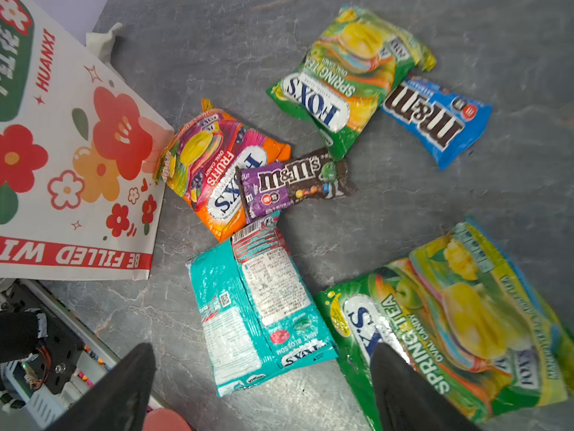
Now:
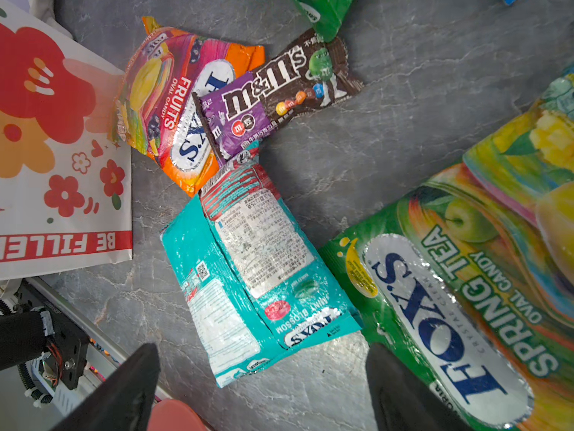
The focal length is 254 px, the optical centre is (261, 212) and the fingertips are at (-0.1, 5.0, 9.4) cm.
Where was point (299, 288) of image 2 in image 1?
[297, 322]
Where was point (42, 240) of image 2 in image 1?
[95, 253]
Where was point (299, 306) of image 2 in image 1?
[296, 336]
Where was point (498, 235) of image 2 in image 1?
[423, 306]
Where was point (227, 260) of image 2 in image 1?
[247, 294]
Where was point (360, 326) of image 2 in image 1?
[337, 355]
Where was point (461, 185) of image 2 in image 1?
[406, 272]
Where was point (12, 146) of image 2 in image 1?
[98, 179]
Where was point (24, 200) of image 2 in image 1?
[94, 220]
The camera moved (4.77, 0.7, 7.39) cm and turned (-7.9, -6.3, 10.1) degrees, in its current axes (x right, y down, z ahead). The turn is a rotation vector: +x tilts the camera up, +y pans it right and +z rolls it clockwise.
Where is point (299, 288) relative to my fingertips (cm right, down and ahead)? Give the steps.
Match in image 1: (297, 322)
Lens distortion: small
Without the rotation = (297, 322) rotated by (7.9, 6.3, -10.1) degrees = (339, 275)
Parallax in x = 339 − 299 = 40 px
Pixels from centre = 339 − 261 = 78 px
Depth = (focal length × move right − pixels from centre × move ahead) ÷ parallax = (254 × 4.77 − 78 × 7.39) ÷ 40 = (1211.58 − 576.42) ÷ 40 = 635.16 ÷ 40 = 15.9 cm
Right of the camera ≈ 2.3 cm
Down from the camera ≈ 4.4 cm
From the fingertips = (right, down, depth) − fingertips = (2.3, 4.4, 15.9) − (-0.1, 5.0, 9.4) = (2.4, -0.6, 6.5) cm
Between the fingers? no
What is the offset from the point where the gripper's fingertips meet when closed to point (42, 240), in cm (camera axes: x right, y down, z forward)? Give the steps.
Match in image 1: (95, 253)
Lens distortion: small
Without the rotation = (95, 253) rotated by (7.9, 6.3, -10.1) degrees = (141, 240)
Parallax in x = 141 − 42 = 99 px
Pixels from centre = 141 − 261 = -120 px
Depth = (focal length × move right − pixels from centre × move ahead) ÷ parallax = (254 × 4.77 − (-120) × 7.39) ÷ 99 = (1211.58 − (-886.8)) ÷ 99 = 2098.38 ÷ 99 = 21.2 cm
Right of the camera = (x − centre x) × depth ÷ focal length = (42 − 261) × 21.2 ÷ 254 = -18.3 cm
Down from the camera = (y − centre y) × depth ÷ focal length = (240 − 212) × 21.2 ÷ 254 = 2.3 cm
From the fingertips = (right, down, depth) − fingertips = (-18.3, 2.3, 21.2) − (-0.1, 5.0, 9.4) = (-18.2, -2.7, 11.8) cm
Between the fingers? no
